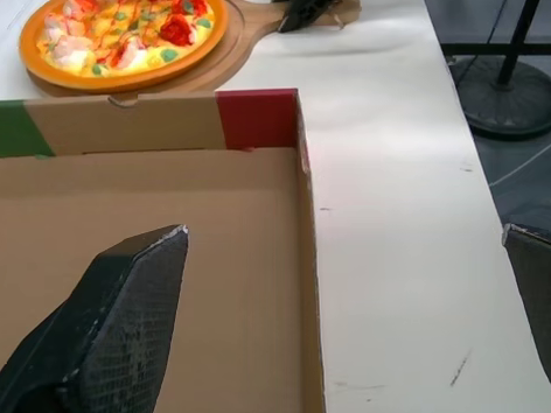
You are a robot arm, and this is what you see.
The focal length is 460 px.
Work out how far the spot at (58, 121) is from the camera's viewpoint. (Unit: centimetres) 30.6 centimetres
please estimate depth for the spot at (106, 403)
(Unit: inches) 2.5 inches
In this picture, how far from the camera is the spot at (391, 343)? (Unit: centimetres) 23.0 centimetres
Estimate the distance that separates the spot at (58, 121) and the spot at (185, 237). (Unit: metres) 0.247 metres
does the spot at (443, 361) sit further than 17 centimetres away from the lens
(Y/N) Y
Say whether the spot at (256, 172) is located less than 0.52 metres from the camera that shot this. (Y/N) Y
